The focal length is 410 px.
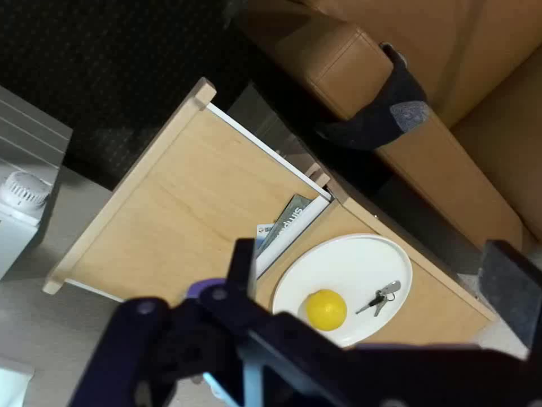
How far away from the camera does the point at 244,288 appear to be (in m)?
0.12

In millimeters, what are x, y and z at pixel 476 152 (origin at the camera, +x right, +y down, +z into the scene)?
(525, -129, 1030)

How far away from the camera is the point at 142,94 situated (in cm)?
127.5

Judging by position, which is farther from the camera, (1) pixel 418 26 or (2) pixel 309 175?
(1) pixel 418 26

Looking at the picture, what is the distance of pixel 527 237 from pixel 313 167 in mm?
561

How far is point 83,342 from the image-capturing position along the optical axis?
2.460ft

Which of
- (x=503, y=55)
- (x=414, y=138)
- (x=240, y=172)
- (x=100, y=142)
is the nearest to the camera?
(x=240, y=172)

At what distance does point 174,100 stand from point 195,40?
192 millimetres

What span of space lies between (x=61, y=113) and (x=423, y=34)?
3.315 feet

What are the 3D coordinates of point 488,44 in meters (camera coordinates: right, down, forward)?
(0.521, -0.381, 0.969)

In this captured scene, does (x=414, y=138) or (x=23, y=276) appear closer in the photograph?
(x=414, y=138)

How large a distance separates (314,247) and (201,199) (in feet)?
0.65

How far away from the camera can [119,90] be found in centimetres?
125.2

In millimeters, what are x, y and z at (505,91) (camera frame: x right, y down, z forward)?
(608, -292, 1045)

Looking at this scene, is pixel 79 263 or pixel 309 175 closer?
pixel 79 263

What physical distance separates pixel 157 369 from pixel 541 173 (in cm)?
100.8

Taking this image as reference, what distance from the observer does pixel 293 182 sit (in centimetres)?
65.1

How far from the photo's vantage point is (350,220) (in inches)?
26.54

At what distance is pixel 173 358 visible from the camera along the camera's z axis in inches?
4.42

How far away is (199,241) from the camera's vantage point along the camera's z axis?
0.67 m

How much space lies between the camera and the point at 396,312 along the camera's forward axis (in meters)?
0.81

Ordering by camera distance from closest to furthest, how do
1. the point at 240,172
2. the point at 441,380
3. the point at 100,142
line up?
the point at 441,380
the point at 240,172
the point at 100,142

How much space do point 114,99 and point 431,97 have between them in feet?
2.95
